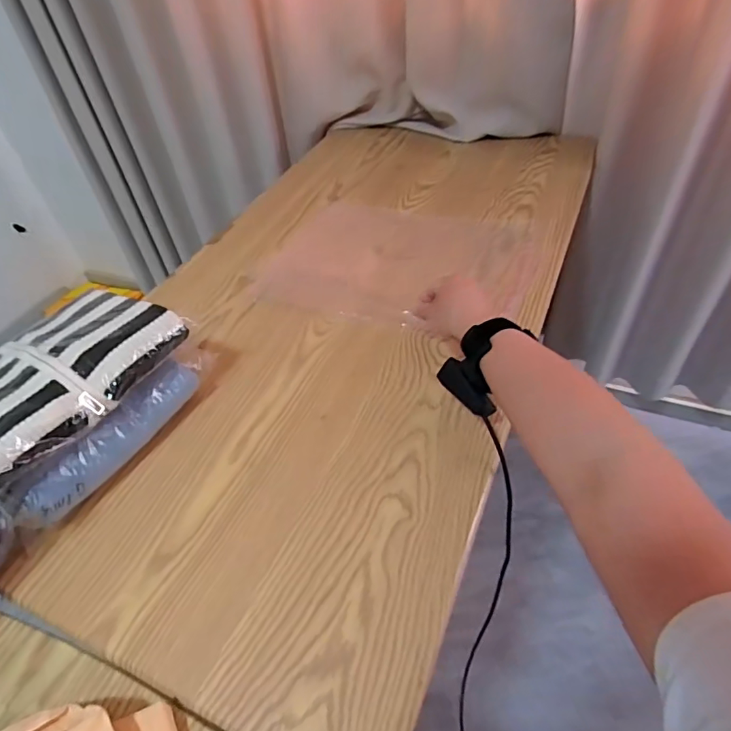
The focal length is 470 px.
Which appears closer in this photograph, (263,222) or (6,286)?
(263,222)

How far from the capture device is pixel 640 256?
1.032 m

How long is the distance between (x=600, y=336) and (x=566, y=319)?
96mm

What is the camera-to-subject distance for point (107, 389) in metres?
0.470

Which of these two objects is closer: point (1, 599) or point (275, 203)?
point (1, 599)

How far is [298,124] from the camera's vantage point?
1232mm

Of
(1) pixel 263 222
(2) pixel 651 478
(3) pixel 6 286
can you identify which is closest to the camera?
(2) pixel 651 478

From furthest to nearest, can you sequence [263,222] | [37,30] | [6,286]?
[6,286], [37,30], [263,222]

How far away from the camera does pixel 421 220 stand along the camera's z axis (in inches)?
33.55

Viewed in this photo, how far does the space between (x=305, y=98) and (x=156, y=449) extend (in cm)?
97.7

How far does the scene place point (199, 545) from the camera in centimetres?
44.6

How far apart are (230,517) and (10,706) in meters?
0.234

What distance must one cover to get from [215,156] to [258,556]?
1.157 m

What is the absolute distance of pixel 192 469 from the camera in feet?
1.672

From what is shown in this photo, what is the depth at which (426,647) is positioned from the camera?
373 mm

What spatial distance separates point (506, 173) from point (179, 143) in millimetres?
859

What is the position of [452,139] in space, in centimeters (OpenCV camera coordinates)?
(18.7, -48.8, 110.9)

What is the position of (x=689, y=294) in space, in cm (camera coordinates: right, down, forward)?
(68.1, -14.1, 104.9)

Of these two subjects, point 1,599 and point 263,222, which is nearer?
point 1,599

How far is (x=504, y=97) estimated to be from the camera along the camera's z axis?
1.013m

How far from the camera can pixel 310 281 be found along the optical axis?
76.3cm

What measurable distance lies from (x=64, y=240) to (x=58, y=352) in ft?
6.090

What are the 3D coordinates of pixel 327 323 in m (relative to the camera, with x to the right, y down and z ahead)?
(-0.056, -0.056, 0.677)
